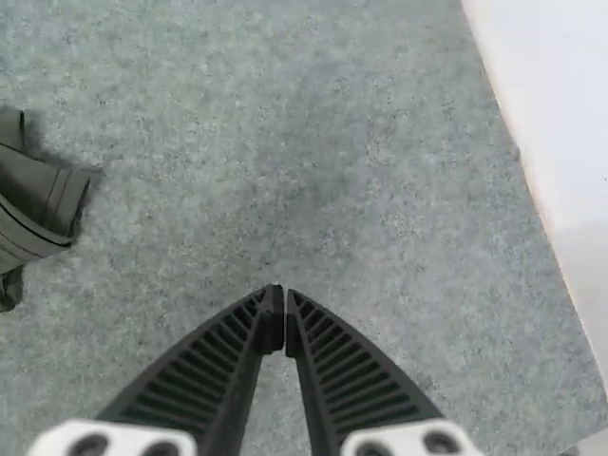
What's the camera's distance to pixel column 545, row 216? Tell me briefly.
From the viewpoint of this photo, pixel column 545, row 216 is 46.4 centimeters away.

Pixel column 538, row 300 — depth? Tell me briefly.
In this image, the depth of pixel column 538, row 300 is roughly 43.5 centimeters.

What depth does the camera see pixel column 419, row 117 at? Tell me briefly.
Seen from the camera, pixel column 419, row 117 lies at a depth of 44.3 centimeters.

